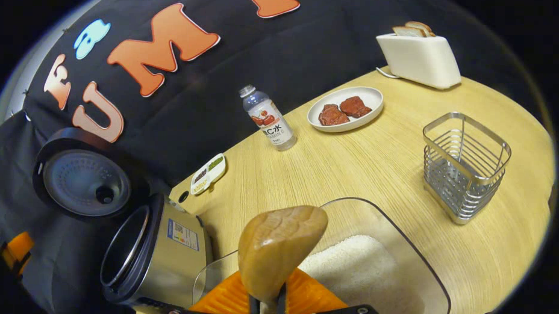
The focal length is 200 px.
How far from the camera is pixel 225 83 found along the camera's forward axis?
58.1cm

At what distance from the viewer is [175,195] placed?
2.207ft

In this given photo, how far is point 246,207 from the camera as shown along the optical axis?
377 millimetres

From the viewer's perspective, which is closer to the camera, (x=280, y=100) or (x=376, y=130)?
(x=376, y=130)

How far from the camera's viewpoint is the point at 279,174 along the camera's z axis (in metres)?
0.41

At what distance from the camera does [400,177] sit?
0.24m

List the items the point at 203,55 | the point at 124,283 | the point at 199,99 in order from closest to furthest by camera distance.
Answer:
the point at 124,283, the point at 203,55, the point at 199,99

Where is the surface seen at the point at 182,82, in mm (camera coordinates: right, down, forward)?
(-317, -296, 548)

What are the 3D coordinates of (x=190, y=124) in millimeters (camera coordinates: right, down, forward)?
(-317, -140, 642)

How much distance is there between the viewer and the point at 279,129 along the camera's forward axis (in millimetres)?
429

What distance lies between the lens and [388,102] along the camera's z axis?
39.4 centimetres

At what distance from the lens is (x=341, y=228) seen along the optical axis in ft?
0.75

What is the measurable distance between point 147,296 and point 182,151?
2.084 ft

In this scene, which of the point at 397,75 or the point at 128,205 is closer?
the point at 128,205

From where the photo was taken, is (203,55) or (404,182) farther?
(203,55)

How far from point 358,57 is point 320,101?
29.8 cm

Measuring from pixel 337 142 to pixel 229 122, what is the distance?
418mm

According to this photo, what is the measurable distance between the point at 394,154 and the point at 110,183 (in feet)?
1.66

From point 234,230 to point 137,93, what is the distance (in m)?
0.63

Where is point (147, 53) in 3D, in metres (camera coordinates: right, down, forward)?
(-0.430, -0.426, 0.448)

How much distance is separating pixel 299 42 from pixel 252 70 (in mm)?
191

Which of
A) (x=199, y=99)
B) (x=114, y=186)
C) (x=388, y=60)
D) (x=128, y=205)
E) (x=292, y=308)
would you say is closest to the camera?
(x=292, y=308)

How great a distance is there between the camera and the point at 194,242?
264 mm
